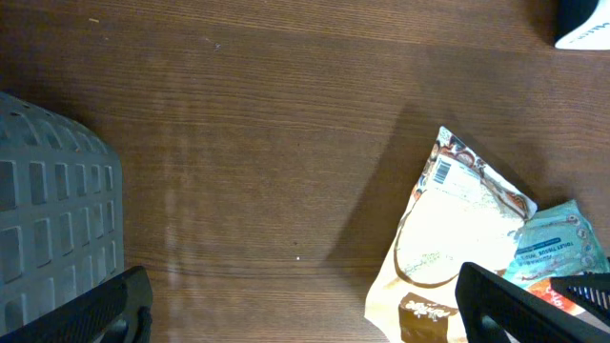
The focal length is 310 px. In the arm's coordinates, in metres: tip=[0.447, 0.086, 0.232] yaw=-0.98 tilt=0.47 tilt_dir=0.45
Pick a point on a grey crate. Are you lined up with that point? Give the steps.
Grey crate: at (60, 166)
Spot straight below the gripper: (290, 204)
Error right in the image ≈ -0.162 m
Error up in the image ≈ 0.037 m
Image right, in the arm's axes = (cos(yaw), sin(yaw)) = (cos(-0.98), sin(-0.98)) = (0.557, -0.830)
Image up, in the arm's axes = (-sin(yaw), cos(yaw)) = (0.830, 0.557)
Move = error right · image right + error up · image up = -0.162 · (0.557, -0.830) + 0.037 · (0.830, 0.557) = (-0.060, 0.155) m
Goal = tip + move = (0.447, 0.086) + (-0.060, 0.155) = (0.387, 0.241) m
Length of the move = √((-0.060)² + 0.155²) = 0.166 m
Lined up (within 0.02 m)? 0.166 ≥ 0.02, so no
